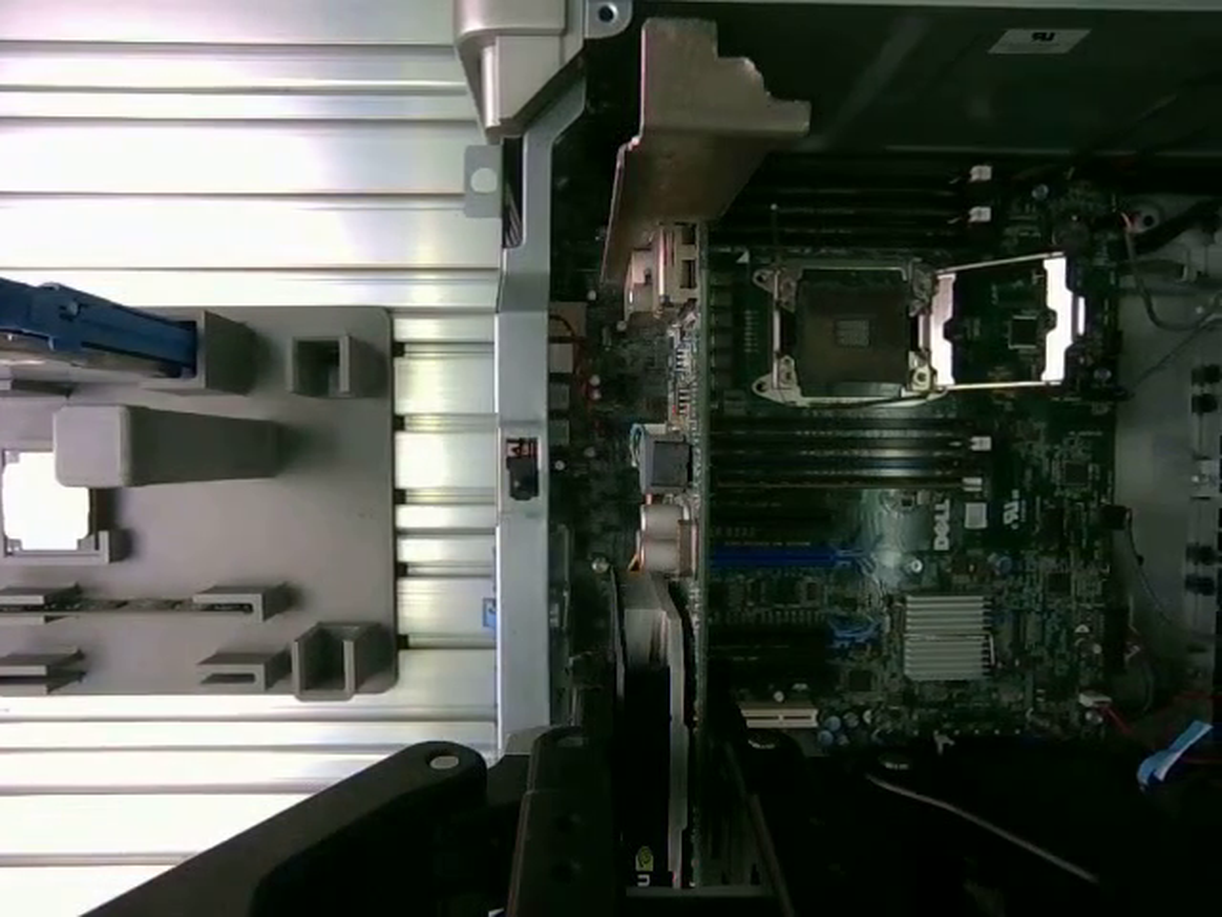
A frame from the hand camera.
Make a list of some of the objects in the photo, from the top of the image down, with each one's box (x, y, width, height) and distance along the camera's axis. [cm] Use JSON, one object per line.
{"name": "black RAM slot", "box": [733, 195, 220, 32], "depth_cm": 38.6}
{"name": "black RAM slot", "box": [712, 222, 248, 26], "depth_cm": 38.5}
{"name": "blue plastic part", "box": [0, 279, 197, 97], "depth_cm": 27.4}
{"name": "gray plastic tray", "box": [0, 308, 397, 391], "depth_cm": 40.1}
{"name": "black RAM slot", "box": [712, 415, 256, 22], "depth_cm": 38.8}
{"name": "black RAM slot", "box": [710, 430, 260, 23], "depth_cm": 38.7}
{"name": "black RAM slot", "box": [714, 447, 258, 21], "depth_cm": 38.8}
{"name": "black RAM slot", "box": [714, 462, 258, 21], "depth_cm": 38.9}
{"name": "black RAM slot", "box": [712, 472, 252, 27], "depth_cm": 38.9}
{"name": "blue plastic part", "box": [710, 546, 151, 23], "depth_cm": 38.9}
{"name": "silver heatsink", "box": [903, 594, 90, 88], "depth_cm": 38.9}
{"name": "blue plastic part", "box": [831, 621, 49, 29], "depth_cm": 39.0}
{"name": "blue plastic part", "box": [1136, 720, 76, 69], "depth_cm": 30.4}

